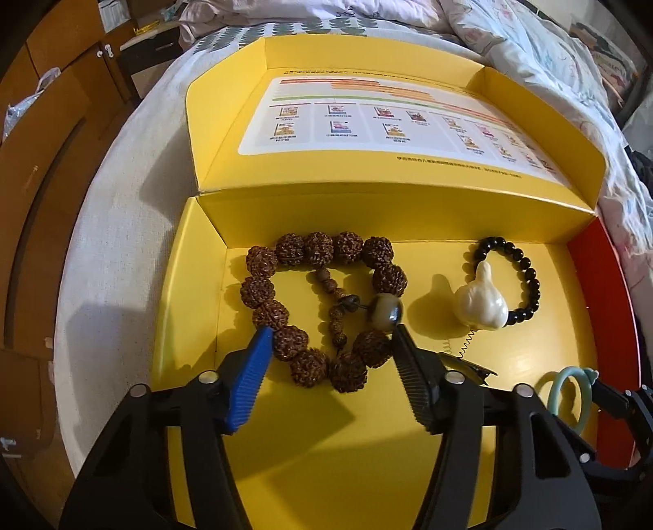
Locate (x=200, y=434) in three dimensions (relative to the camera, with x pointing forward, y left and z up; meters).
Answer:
(0.048, 0.033, -0.044)

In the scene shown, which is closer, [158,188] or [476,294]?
[476,294]

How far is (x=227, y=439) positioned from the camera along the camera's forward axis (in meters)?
0.11

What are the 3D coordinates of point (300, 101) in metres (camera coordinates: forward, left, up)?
(0.175, 0.022, 0.135)

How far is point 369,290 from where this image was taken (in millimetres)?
148

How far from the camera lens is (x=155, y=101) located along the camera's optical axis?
9.21 inches

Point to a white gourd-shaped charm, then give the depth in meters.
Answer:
(481, 302), 0.114 meters

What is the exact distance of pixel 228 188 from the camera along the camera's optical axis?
0.384 ft

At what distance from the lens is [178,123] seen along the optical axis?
0.20m

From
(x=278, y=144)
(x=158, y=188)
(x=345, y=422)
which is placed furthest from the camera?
(x=158, y=188)

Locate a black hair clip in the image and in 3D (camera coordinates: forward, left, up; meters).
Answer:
(475,368), at (0.122, -0.087, -0.061)

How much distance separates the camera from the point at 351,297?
0.14 meters

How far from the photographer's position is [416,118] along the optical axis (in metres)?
0.16

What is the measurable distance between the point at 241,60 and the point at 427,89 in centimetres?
20.2

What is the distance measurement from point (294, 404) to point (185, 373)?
0.193 ft

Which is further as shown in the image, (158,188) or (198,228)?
(158,188)

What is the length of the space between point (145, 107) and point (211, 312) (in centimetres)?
34.1

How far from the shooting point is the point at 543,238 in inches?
6.44

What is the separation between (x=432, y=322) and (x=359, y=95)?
0.19 metres

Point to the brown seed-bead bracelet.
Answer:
(322, 306)

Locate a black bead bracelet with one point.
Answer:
(506, 281)
